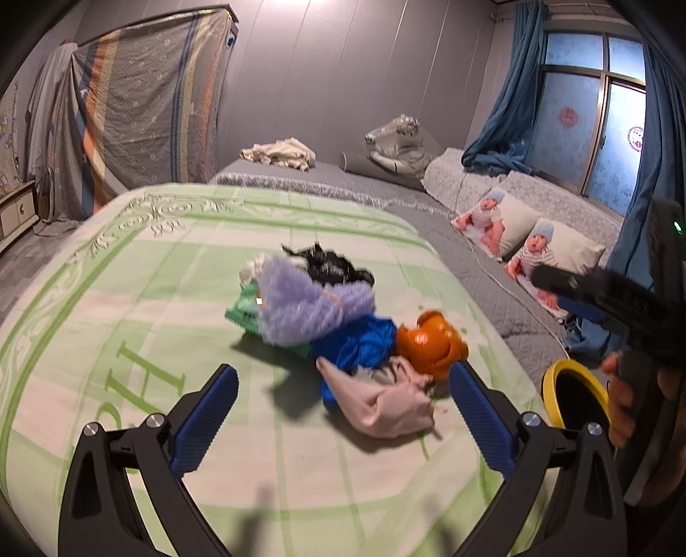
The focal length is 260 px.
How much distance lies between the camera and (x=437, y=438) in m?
0.183

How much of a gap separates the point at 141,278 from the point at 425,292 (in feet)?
1.262

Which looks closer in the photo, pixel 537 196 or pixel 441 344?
pixel 441 344

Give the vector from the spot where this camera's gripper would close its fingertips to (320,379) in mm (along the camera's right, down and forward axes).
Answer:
(-19, 41, 86)

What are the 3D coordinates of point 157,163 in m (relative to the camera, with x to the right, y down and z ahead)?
(-1.290, -0.890, 1.333)

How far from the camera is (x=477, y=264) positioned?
0.931 m

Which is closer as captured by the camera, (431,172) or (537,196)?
(537,196)

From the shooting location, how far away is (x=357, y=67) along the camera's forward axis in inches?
63.36

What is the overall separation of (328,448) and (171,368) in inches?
5.55

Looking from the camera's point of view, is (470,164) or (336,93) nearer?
(470,164)

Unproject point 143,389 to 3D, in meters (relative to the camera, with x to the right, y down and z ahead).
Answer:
(-0.158, 0.078, 0.153)

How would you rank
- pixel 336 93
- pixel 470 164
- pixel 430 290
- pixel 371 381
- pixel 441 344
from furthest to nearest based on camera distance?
1. pixel 336 93
2. pixel 470 164
3. pixel 430 290
4. pixel 441 344
5. pixel 371 381

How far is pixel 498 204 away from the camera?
115.6 centimetres

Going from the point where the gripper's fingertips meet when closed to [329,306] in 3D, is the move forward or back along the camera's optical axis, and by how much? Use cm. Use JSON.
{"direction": "forward", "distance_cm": 7.7}

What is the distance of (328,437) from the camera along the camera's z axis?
0.172 meters

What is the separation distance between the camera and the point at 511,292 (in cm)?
82.0

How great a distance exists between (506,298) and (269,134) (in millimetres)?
2079

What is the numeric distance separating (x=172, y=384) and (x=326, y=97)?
230.1cm

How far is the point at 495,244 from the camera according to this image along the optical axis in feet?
3.593

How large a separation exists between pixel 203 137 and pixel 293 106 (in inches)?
32.19

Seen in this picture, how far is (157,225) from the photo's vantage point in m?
0.354

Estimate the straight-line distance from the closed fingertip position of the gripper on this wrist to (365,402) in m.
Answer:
0.060

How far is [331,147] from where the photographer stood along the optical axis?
79.33 inches

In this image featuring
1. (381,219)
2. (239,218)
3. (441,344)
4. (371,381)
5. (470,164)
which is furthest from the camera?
(470,164)

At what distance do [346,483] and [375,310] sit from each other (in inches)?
8.06

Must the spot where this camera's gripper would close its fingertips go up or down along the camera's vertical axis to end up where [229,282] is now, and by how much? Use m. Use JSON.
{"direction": "up", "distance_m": 0.045}

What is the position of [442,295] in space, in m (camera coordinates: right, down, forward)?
(0.146, 0.006, 0.371)
